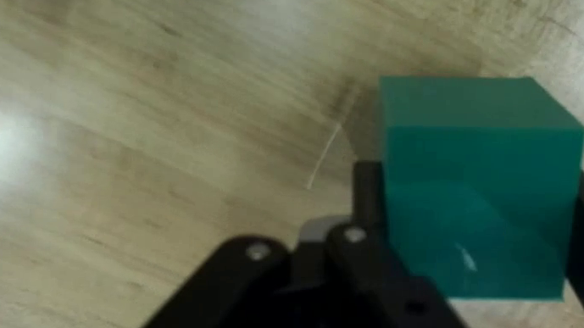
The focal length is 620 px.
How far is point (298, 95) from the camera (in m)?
0.196
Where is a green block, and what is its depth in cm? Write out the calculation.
Position in the image: (482, 108)
Edge pixels: (385, 187), (577, 189)
Apparent size = √((577 − 385)² + (189 − 187)²) = 192 px
Physical size ≈ 4.5 cm
Depth = focal length × physical size ÷ apparent size = 620 × 4.5 ÷ 192 = 14.5 cm
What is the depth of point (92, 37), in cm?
18.8
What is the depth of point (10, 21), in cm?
18.6
